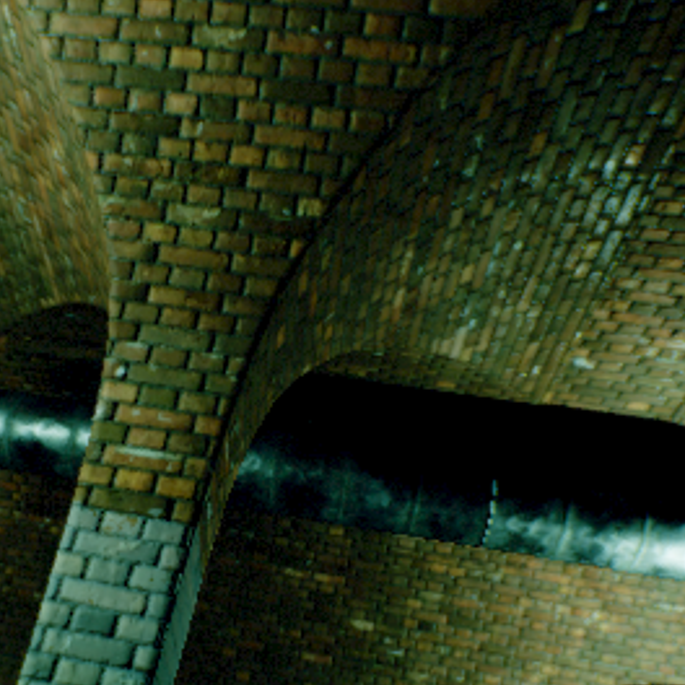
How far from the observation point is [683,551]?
19.0 feet

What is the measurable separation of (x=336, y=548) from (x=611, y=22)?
4.78m

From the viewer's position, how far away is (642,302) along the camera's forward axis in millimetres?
5415

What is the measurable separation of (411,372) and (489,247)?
4.64 feet

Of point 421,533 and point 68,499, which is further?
point 68,499

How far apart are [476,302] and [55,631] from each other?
3.31 meters

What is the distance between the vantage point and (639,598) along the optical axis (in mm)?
7331

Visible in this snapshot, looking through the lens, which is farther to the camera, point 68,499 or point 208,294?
point 68,499

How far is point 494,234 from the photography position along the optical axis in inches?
187

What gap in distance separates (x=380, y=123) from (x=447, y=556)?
4.69 meters

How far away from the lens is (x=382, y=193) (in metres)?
3.89

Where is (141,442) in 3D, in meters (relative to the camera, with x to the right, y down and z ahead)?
(-0.77, 0.39, 3.04)

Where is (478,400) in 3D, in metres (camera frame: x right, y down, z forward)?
(0.94, 0.47, 6.28)

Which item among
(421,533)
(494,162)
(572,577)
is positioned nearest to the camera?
(494,162)

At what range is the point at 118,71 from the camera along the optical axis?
12.0 feet

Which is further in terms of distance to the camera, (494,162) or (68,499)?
(68,499)

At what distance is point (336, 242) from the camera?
378 cm

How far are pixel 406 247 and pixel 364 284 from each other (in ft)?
0.93

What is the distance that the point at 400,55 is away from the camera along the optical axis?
364cm

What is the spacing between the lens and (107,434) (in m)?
3.05

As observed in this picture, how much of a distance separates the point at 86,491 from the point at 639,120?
3207 millimetres

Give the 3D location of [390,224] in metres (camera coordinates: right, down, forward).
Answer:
(0.19, -0.52, 4.12)

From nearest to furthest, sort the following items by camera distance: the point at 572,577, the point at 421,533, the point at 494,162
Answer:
the point at 494,162 → the point at 421,533 → the point at 572,577
